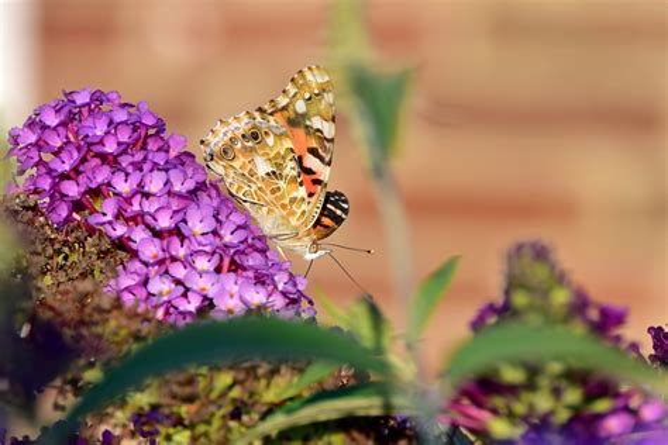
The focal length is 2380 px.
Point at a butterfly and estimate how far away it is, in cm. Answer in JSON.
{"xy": [283, 164], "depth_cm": 39.8}
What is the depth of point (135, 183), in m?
0.319
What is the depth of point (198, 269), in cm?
29.9
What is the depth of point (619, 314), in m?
0.254
